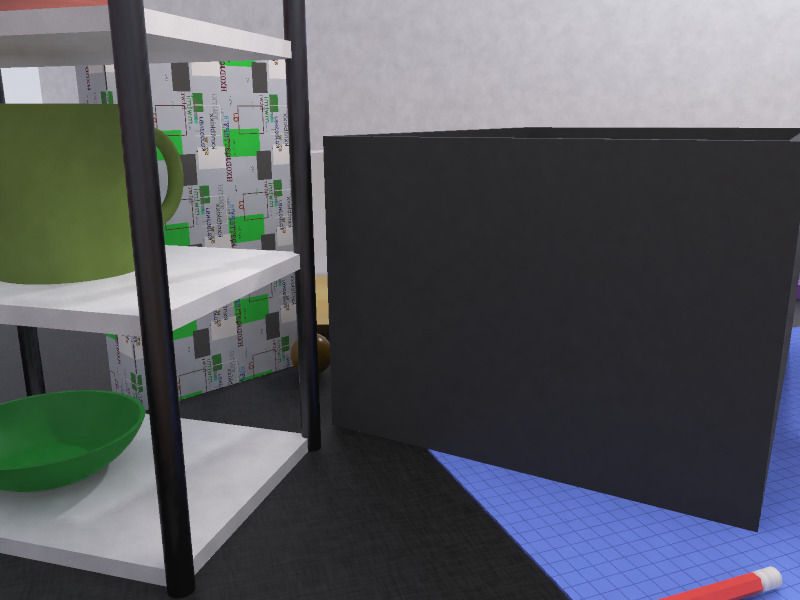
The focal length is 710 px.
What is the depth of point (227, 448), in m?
0.499
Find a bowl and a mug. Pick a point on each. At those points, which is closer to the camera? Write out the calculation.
Bowl: at (63, 436), depth ≈ 50.4 cm
Mug: at (69, 193), depth ≈ 38.9 cm
Comparison: 38.9 < 50.4
Closer: mug
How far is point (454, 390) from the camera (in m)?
0.493
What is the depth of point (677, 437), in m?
0.421
